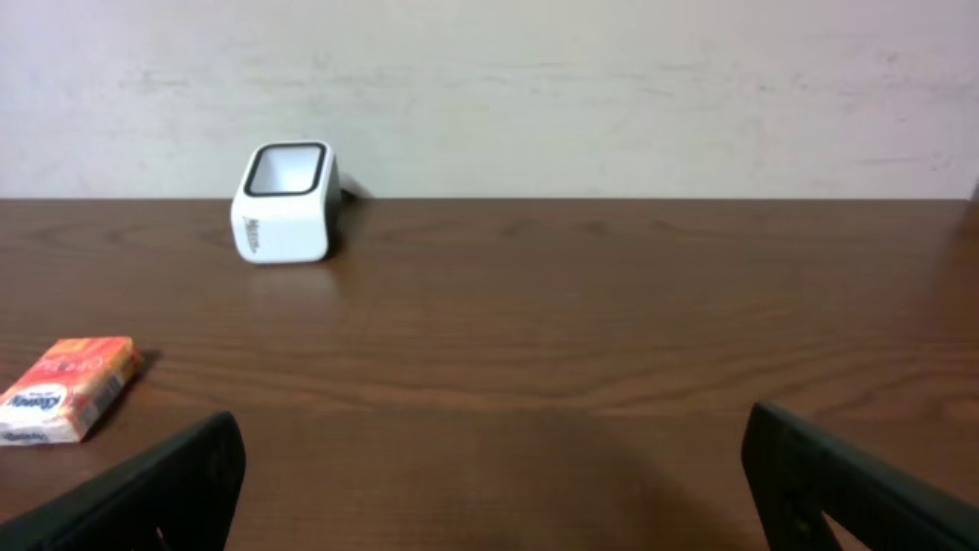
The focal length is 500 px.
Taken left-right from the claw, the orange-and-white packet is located 25.6 centimeters left.
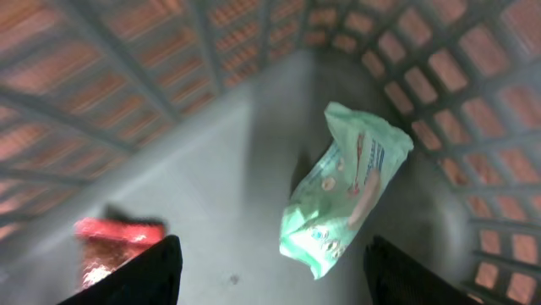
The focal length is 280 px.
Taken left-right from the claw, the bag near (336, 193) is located 4.3 centimeters right.
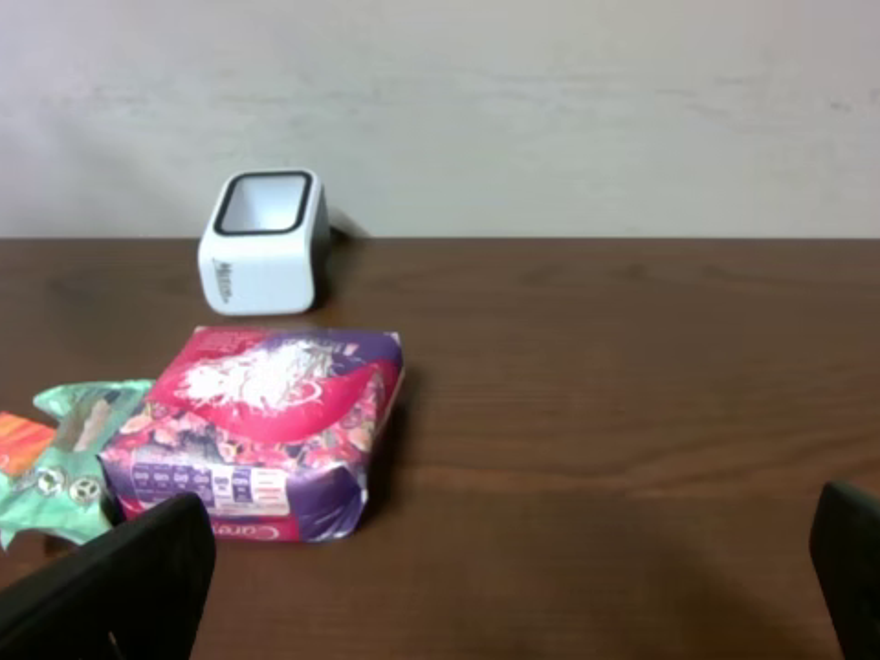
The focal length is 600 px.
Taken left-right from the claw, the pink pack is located 11.8 centimeters left.
